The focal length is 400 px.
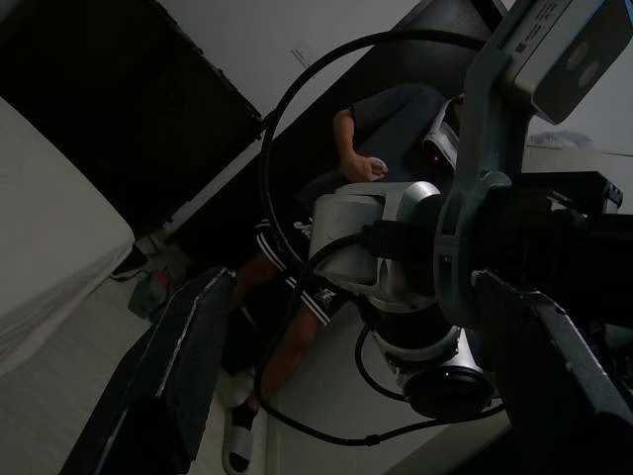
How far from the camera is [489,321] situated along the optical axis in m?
0.100

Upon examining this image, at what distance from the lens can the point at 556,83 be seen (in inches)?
5.78

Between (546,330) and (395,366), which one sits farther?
(395,366)

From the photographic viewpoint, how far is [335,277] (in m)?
0.212

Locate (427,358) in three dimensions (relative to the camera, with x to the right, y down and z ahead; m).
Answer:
(0.074, 0.084, 0.271)

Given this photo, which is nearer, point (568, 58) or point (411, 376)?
point (568, 58)

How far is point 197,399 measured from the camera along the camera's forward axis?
0.082 meters

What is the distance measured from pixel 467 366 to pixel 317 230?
15.1cm

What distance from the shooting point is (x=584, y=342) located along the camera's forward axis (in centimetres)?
7.2

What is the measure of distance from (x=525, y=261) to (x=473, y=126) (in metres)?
0.056

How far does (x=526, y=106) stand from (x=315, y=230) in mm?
123

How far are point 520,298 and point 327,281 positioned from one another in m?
0.150

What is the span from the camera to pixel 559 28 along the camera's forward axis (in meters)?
0.139

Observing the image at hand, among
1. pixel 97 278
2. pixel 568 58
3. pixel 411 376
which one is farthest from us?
pixel 97 278

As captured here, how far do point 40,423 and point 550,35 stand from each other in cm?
118.0

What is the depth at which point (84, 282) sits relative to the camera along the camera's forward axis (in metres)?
0.796

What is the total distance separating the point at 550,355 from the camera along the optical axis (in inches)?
2.89

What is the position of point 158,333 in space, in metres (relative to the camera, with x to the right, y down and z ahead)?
(-0.030, 0.019, 0.075)

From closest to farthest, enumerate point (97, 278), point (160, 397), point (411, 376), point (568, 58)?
point (160, 397) → point (568, 58) → point (411, 376) → point (97, 278)

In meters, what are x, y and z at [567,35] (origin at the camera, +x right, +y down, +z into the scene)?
(0.086, -0.069, 0.138)

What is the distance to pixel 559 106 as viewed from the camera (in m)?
0.155

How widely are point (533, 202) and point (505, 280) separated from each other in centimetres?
4.7

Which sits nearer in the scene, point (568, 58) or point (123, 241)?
point (568, 58)
